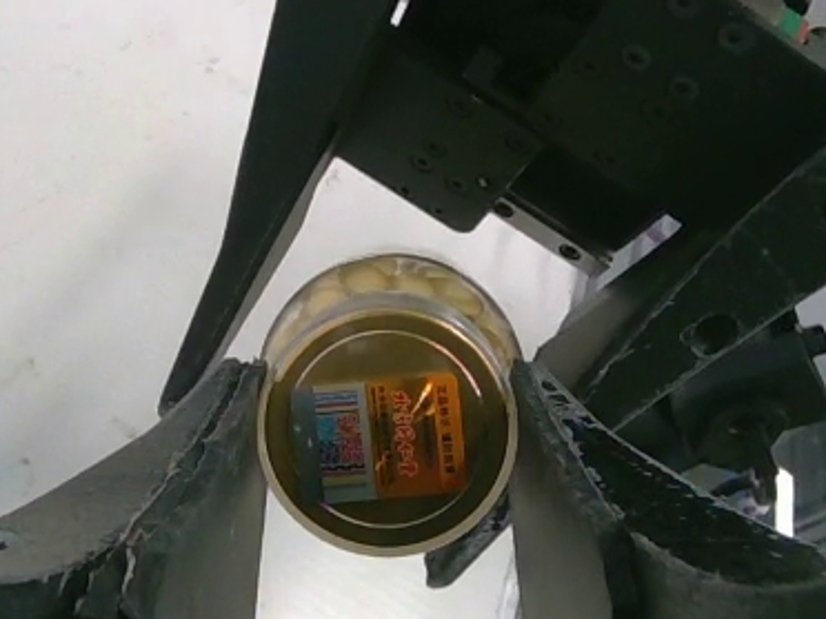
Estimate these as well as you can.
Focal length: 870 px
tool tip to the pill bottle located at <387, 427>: 0.8 inches
